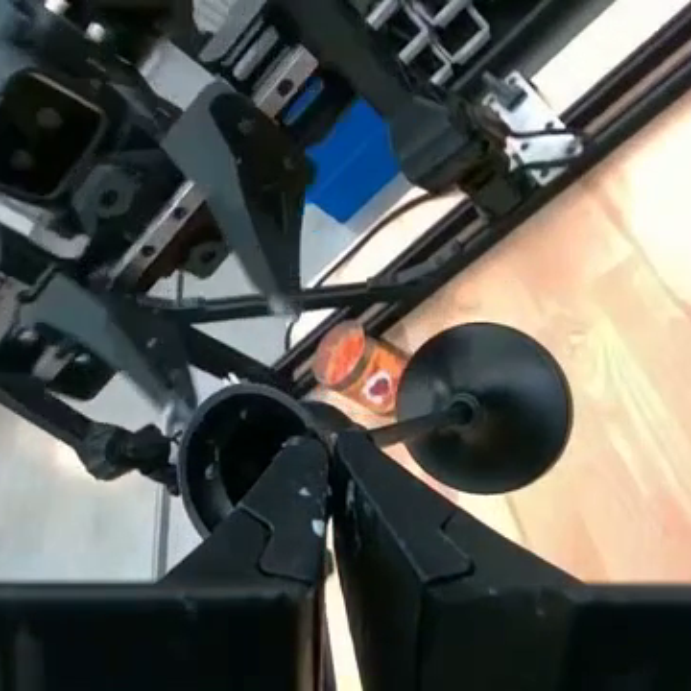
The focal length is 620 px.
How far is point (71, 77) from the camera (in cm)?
21.5
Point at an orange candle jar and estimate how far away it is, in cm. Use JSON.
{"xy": [359, 361], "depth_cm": 62.9}
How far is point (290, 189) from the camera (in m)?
0.232
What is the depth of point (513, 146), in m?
0.635
